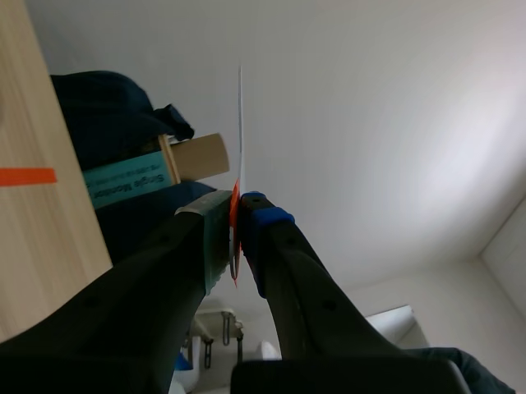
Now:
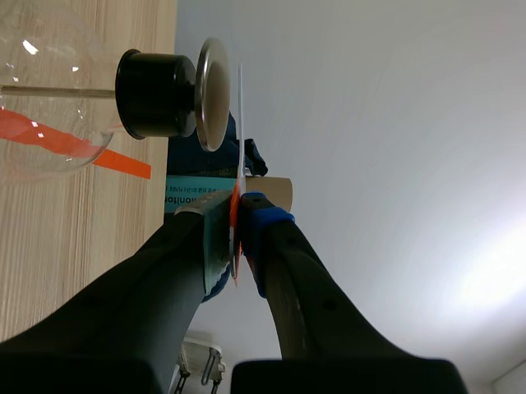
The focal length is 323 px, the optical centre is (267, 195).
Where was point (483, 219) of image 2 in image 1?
[432, 112]
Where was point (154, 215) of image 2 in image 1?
[79, 216]
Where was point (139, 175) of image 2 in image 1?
[39, 182]
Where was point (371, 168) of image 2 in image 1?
[309, 95]
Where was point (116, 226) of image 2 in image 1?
[28, 242]
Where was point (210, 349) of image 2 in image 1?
[222, 313]
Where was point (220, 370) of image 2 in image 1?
[239, 327]
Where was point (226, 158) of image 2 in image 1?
[142, 133]
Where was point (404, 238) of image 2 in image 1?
[364, 153]
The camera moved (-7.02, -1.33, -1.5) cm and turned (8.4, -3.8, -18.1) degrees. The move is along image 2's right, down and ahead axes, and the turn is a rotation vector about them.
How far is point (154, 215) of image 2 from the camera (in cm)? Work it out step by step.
Match in image 1: (79, 216)
Lens distortion: small
Corrected for the turn = (79, 216) rotated by (-8.4, 3.8, 18.1) degrees = (101, 207)
Disparity in x = 101 - 154 = -53 px
Pixels from centre = 101 - 267 = -166 px
Depth = (focal length * move right - pixels from centre * move ahead) / disparity = (323 * (-7.02) - (-166) * (-1.5)) / (-53) = (-2267.46 - 249) / (-53) = -2516.46 / (-53) = 47.5 cm
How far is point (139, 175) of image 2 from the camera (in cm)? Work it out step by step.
Match in image 1: (39, 182)
Lens distortion: small
Corrected for the turn = (39, 182) rotated by (-8.4, 3.8, 18.1) degrees = (79, 165)
Disparity in x = 79 - 139 = -60 px
Pixels from centre = 79 - 267 = -188 px
Depth = (focal length * move right - pixels from centre * move ahead) / disparity = (323 * (-7.02) - (-188) * (-1.5)) / (-60) = (-2267.46 - 282) / (-60) = -2549.46 / (-60) = 42.5 cm
